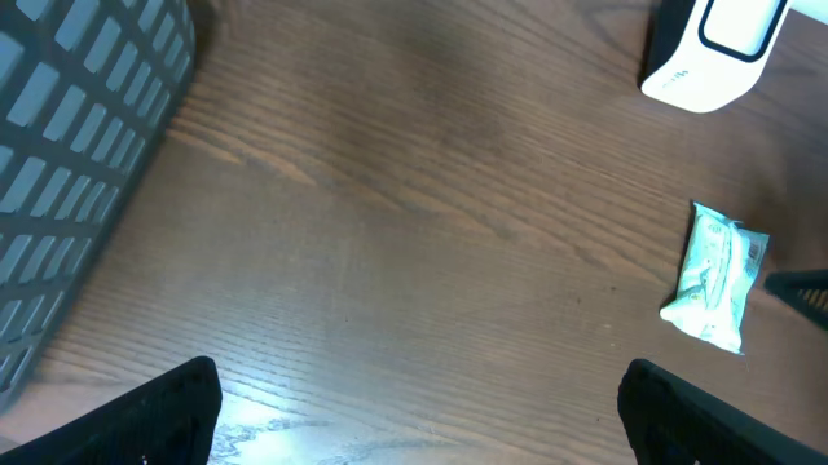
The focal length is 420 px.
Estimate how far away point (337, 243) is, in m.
0.351
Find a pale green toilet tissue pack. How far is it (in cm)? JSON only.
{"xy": [726, 247], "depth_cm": 43.5}
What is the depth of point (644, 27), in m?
0.438
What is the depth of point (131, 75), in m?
0.224
